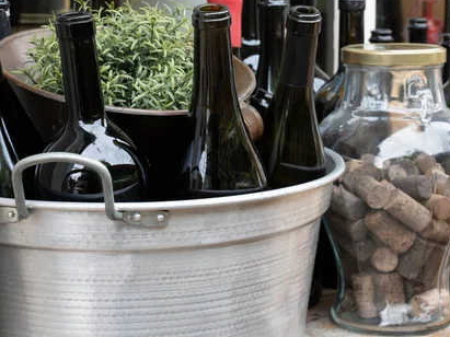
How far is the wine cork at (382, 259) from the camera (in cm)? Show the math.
Opposite edges: (370, 259), (398, 259)
Real span ~ 2.5 cm
Span in pixels = 398 - 370 = 28 px
Focal length ~ 1840 px
Depth = focal length * real span / span in pixels = 1840 * 2.5 / 28 = 164.3 cm
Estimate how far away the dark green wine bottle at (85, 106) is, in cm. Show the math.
Opposite edges: (87, 11), (87, 202)
Real span ~ 14.8 cm
Span in pixels = 202 - 11 = 191 px
Depth = focal length * real span / span in pixels = 1840 * 14.8 / 191 = 142.6 cm
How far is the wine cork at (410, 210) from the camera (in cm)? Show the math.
Opposite edges: (389, 198), (428, 224)
Real span ~ 4.2 cm
Span in pixels = sqrt((428 - 389)**2 + (224 - 198)**2) = 47 px
Depth = focal length * real span / span in pixels = 1840 * 4.2 / 47 = 164.4 cm
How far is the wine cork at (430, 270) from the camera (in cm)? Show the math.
Opposite edges: (436, 246), (425, 289)
Real span ~ 4.0 cm
Span in pixels = sqrt((436 - 425)**2 + (289 - 246)**2) = 44 px
Depth = focal length * real span / span in pixels = 1840 * 4.0 / 44 = 167.3 cm
